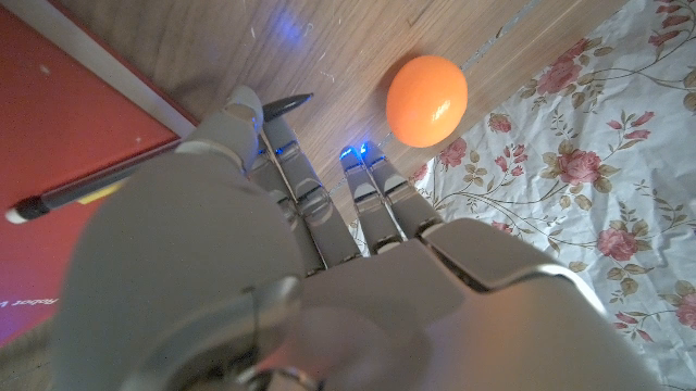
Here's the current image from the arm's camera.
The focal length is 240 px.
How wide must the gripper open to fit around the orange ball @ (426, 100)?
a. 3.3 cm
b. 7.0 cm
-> b
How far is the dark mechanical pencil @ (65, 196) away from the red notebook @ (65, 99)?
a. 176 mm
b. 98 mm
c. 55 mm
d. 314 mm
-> c
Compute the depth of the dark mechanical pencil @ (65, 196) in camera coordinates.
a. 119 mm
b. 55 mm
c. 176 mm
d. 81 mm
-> a
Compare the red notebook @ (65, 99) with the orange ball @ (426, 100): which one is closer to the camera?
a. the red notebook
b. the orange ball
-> a
